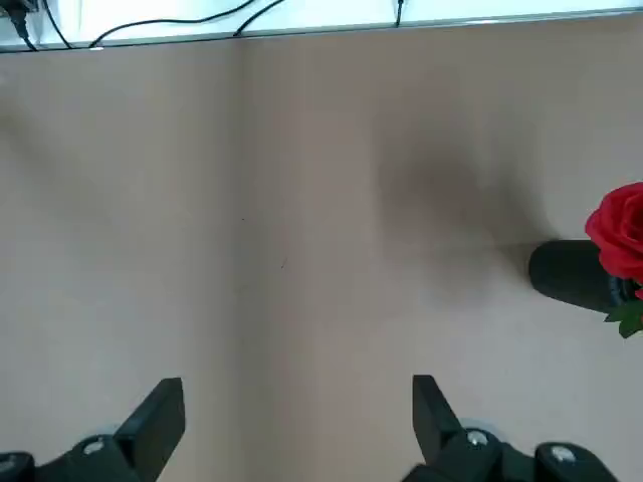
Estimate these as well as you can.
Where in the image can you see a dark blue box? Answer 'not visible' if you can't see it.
not visible
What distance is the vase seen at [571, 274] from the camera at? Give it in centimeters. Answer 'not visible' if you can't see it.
51.9
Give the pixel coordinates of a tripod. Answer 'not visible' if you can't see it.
not visible
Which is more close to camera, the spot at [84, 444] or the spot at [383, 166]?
spot at [84, 444]
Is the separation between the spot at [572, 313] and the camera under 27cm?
no
